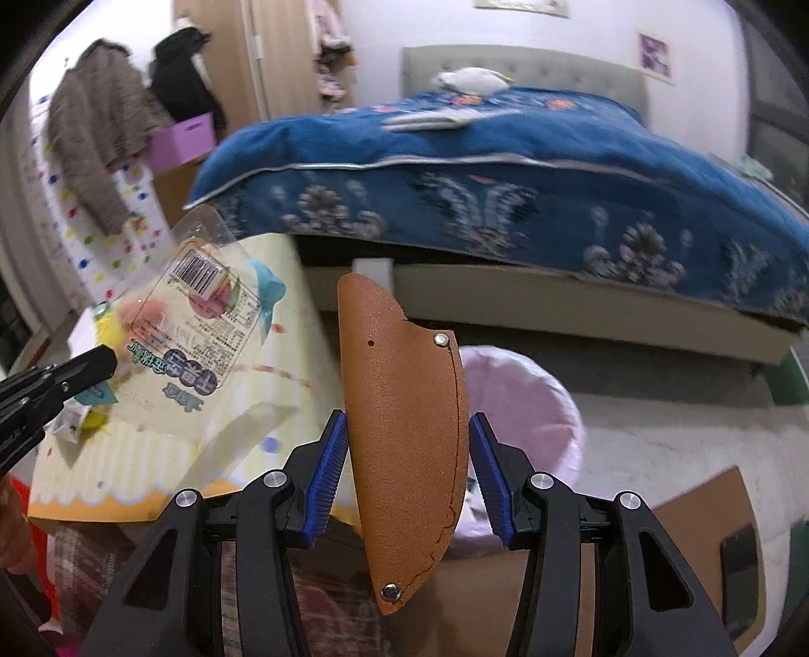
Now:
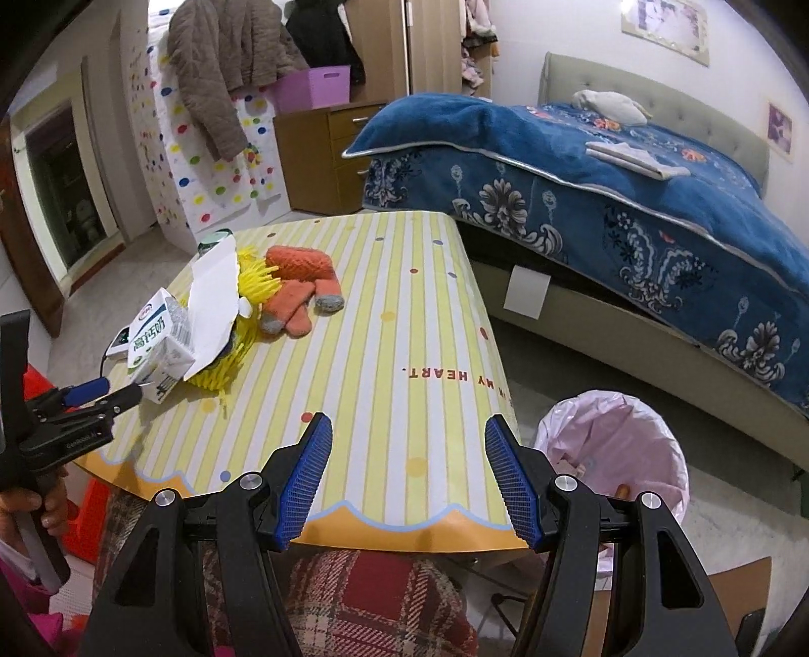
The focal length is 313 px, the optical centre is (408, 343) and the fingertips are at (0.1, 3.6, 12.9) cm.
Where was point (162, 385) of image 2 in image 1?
[73, 424]
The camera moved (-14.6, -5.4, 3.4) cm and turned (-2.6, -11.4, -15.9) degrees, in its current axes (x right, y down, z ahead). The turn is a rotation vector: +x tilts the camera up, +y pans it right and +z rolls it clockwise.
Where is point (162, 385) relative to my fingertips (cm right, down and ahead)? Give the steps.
In image 1: (73, 424)
Lens distortion: too large to triangulate
Estimated depth: about 21.3 cm
Right of the camera: about -21.9 cm
Down from the camera: about 3.8 cm
From the fingertips = (right, down, depth) - fingertips = (-21.9, 3.8, 21.3) - (0.1, 3.6, 12.9) = (-22.0, 0.2, 8.4) cm
Between the fingers? no
